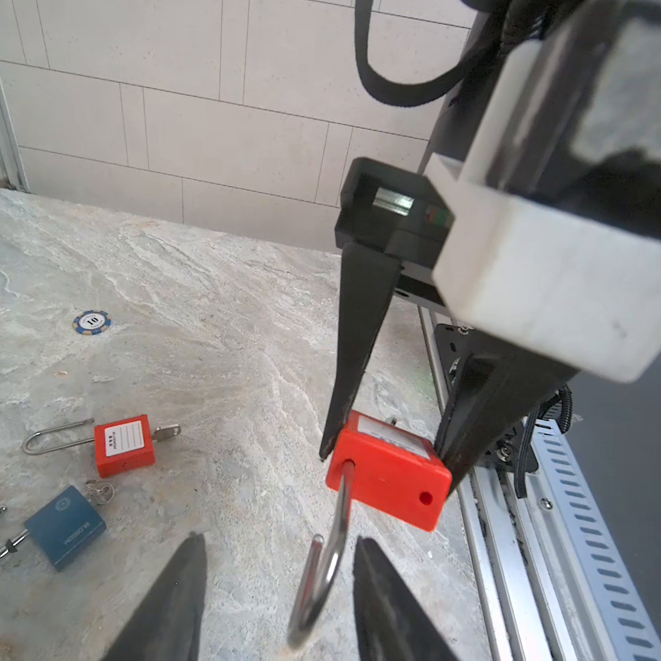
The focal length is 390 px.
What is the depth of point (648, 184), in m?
0.05
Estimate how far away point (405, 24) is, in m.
0.53
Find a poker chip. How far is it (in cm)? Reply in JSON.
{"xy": [91, 323], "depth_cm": 46.7}
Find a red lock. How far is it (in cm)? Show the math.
Position in the image: (401, 477)
Endpoints: (335, 446), (447, 494)
Size in the image = sqrt((447 - 335)^2 + (494 - 446)^2) = 122 px
Real size ≈ 3.9 cm
Depth = focal length * real size / size in the image = 390 * 3.9 / 122 = 12.5 cm
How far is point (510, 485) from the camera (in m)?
0.38
